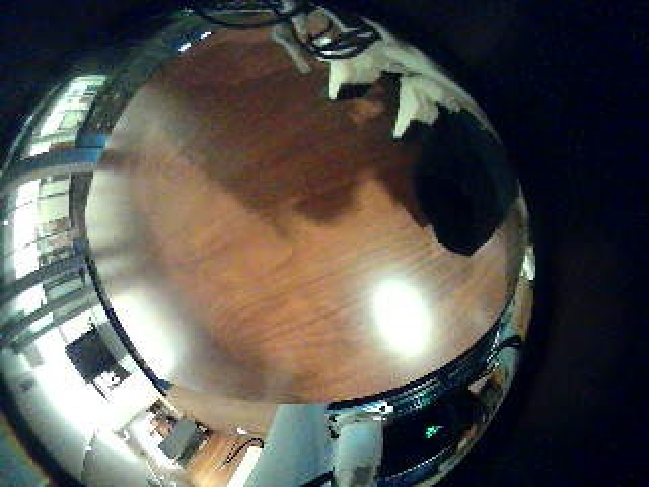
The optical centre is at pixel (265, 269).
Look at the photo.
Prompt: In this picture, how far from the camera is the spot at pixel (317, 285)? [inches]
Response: roughly 4.3 inches

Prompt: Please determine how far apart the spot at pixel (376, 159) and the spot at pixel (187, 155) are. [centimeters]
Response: roughly 15.5 centimeters

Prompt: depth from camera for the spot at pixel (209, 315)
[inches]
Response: roughly 6.2 inches

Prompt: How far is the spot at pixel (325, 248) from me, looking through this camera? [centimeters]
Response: roughly 10.0 centimeters

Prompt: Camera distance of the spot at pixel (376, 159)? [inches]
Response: roughly 2.8 inches

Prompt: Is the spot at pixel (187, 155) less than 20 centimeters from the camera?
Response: yes

